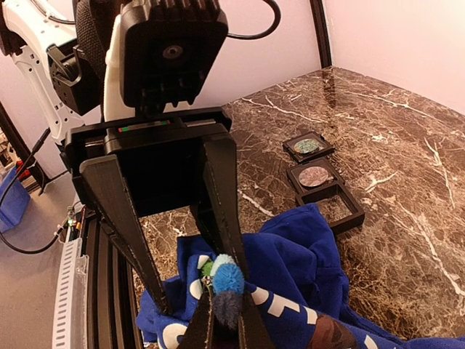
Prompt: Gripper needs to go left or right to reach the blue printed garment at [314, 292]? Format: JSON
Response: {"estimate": "right"}

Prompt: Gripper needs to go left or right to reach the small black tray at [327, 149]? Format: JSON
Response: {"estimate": "right"}

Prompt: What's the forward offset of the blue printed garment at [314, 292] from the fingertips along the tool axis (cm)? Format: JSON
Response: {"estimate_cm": 8.3}

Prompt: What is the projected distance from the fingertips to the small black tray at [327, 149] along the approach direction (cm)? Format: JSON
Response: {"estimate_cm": 31.1}

